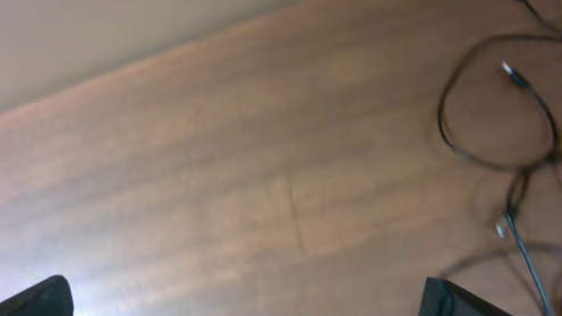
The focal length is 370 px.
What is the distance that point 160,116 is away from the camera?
51.4 centimetres

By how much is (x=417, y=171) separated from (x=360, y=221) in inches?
3.30

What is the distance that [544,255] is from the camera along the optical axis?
34.8cm

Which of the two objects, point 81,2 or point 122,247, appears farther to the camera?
point 81,2

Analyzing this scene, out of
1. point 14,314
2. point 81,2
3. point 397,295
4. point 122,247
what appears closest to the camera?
point 14,314

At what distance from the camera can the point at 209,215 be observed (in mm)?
423

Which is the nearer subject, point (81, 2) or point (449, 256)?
point (449, 256)

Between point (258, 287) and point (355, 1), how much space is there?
430 millimetres

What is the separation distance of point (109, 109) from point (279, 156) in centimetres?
28.4

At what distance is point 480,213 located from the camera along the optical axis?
0.375m

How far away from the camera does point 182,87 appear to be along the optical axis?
0.532 metres

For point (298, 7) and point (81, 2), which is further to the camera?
point (298, 7)

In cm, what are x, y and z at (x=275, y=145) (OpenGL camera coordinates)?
(-0.7, 1.5, -45.5)

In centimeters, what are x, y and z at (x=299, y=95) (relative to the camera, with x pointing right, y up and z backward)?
(2.3, 8.2, -48.8)

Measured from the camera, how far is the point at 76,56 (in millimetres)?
558

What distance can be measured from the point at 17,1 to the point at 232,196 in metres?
0.395

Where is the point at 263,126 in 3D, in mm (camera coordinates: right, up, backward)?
(-23, 41, -473)

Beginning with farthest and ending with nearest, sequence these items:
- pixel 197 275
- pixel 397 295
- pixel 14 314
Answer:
pixel 197 275 → pixel 397 295 → pixel 14 314

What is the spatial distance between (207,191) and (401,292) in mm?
235

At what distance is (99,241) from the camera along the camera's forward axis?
43.0cm

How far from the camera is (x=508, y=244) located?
0.358m

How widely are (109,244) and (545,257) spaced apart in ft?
1.481

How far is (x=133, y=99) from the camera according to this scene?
540mm
